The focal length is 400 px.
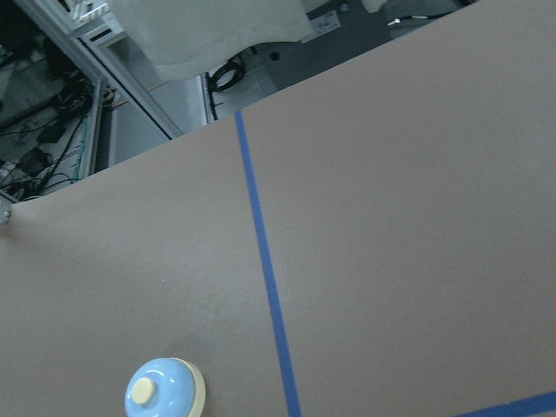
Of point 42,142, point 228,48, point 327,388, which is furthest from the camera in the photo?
point 42,142

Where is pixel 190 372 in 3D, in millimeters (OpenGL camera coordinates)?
(-74, -138, -343)

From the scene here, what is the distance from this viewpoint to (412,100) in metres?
0.436

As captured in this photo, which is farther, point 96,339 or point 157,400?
point 96,339

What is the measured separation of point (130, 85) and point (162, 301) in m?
0.899

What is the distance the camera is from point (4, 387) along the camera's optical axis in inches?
17.21

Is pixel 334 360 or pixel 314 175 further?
pixel 314 175

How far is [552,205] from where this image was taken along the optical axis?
1.057 ft

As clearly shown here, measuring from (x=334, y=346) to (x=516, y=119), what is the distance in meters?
0.267

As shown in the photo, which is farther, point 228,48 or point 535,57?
point 228,48

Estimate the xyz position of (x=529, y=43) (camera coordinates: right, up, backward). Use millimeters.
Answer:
(261, 172, -415)

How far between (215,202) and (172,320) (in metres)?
0.138

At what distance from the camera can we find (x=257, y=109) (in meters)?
0.524

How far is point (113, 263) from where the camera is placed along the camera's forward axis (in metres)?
0.477

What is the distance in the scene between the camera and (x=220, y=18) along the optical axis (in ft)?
3.390

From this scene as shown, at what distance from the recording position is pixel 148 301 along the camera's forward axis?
0.428m

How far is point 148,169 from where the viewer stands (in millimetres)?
543

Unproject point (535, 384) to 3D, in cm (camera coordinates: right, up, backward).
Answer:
(17.1, -11.6, -26.5)

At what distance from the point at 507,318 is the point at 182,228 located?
0.333 meters

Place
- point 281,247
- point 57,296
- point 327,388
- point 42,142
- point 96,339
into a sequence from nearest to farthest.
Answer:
1. point 327,388
2. point 281,247
3. point 96,339
4. point 57,296
5. point 42,142

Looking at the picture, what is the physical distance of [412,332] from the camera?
12.29 inches

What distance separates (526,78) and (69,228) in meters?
0.564
